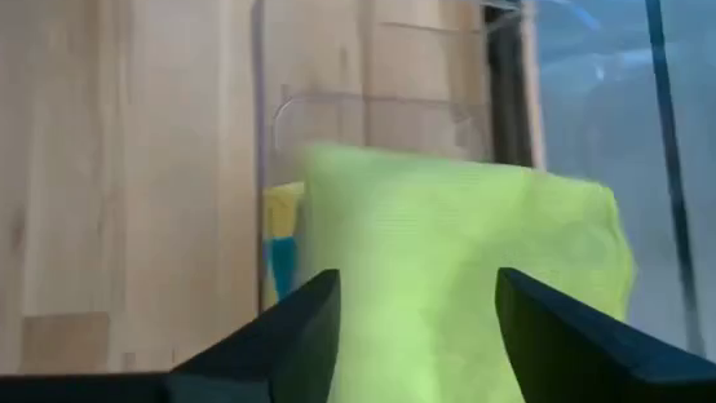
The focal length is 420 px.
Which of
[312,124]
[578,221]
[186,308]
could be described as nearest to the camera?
[578,221]

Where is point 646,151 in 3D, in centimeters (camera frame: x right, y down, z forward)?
(24.4, -4.2, 34.1)

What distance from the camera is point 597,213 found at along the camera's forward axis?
0.649ft

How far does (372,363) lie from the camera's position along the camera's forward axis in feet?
0.53

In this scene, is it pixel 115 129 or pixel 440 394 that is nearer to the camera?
pixel 440 394

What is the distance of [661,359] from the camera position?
59 millimetres

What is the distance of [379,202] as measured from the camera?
174 millimetres

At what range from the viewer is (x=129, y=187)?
22.9cm

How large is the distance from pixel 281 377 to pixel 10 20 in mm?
262

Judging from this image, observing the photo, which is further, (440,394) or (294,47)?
(294,47)

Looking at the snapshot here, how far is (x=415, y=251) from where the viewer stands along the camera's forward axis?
0.17 meters

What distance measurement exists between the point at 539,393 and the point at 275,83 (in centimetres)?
22.6

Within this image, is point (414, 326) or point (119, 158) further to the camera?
point (119, 158)

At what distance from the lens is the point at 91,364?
8.33 inches

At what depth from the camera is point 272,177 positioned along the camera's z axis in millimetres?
249

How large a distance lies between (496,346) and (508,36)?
23.5 centimetres

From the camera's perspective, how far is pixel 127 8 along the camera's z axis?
24.2cm

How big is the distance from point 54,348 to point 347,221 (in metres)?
0.16

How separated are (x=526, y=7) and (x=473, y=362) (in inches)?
10.64

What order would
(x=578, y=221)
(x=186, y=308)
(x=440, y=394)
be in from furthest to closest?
(x=186, y=308)
(x=578, y=221)
(x=440, y=394)

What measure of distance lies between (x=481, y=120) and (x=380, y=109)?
0.07 m

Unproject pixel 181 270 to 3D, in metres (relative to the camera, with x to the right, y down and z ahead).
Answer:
(-0.094, 0.037, 0.229)

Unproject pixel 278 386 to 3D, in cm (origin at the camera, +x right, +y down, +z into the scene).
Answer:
(-1.1, 2.7, 6.1)
